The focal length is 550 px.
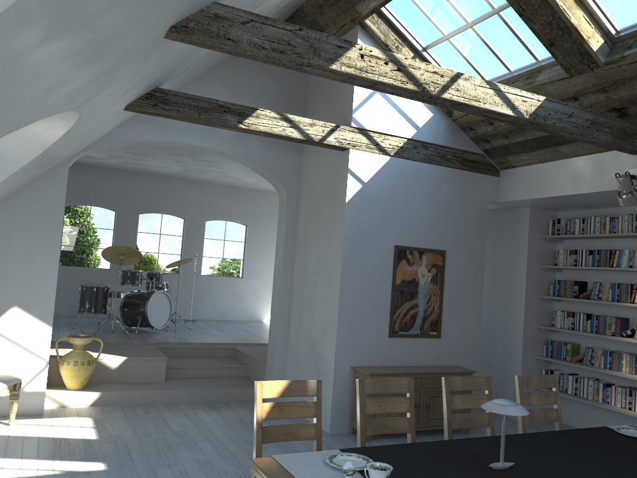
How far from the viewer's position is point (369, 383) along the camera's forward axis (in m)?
3.85

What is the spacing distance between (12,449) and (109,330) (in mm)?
4165

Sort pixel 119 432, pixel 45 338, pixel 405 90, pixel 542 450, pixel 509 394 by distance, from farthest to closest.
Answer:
pixel 509 394
pixel 45 338
pixel 119 432
pixel 405 90
pixel 542 450

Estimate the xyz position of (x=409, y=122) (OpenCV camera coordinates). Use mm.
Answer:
(1062, -1351, 6426)

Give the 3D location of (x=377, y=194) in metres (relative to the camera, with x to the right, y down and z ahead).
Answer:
(0.67, -0.50, 6.21)

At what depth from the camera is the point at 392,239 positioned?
6.29m

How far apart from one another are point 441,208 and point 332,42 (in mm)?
3322

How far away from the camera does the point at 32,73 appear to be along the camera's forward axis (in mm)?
2436

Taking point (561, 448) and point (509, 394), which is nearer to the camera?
point (561, 448)

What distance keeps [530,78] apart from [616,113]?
0.90 m

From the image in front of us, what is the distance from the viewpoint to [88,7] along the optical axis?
83.4 inches

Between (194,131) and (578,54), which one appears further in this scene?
(194,131)

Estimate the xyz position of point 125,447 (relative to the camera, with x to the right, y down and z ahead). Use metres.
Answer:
(-1.76, 1.89, 5.02)

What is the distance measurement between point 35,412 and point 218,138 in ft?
11.9

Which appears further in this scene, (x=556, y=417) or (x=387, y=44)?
(x=387, y=44)

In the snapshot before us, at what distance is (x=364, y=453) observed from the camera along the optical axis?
9.96 ft

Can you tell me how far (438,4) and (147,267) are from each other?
8044 mm

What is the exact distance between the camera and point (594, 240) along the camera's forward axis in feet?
22.9

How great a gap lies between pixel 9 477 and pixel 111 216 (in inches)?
297

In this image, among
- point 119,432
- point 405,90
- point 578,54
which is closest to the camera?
point 405,90

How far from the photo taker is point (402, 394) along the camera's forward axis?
19.4 feet

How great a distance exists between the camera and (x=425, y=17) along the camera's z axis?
5.92 m

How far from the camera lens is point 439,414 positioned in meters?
6.12
